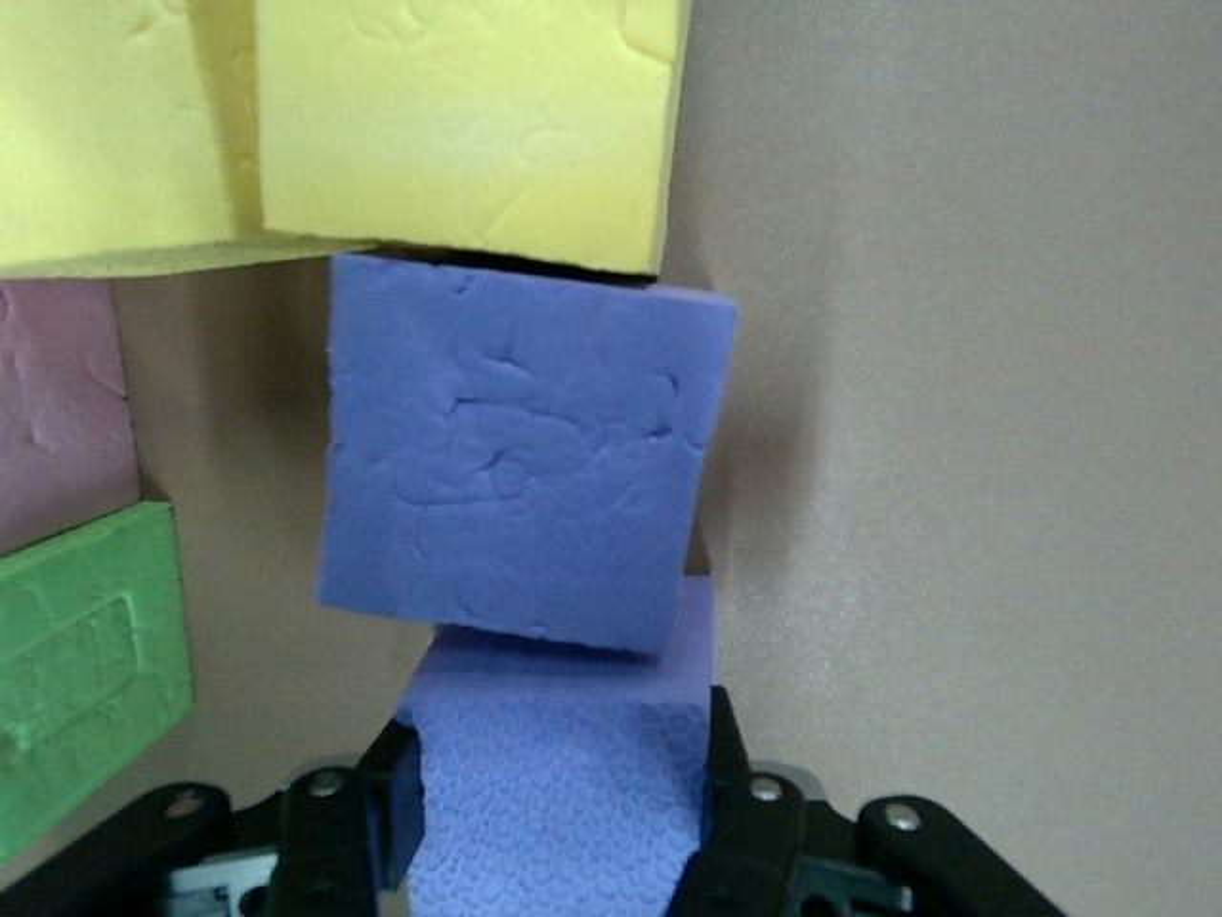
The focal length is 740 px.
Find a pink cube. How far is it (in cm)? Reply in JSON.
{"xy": [58, 411], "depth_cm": 16.1}
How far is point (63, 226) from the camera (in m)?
0.113
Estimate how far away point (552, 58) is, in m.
0.099
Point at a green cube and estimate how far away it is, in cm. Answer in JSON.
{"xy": [79, 660], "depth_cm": 16.1}
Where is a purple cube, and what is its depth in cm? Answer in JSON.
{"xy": [554, 803], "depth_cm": 13.4}
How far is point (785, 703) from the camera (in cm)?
18.7
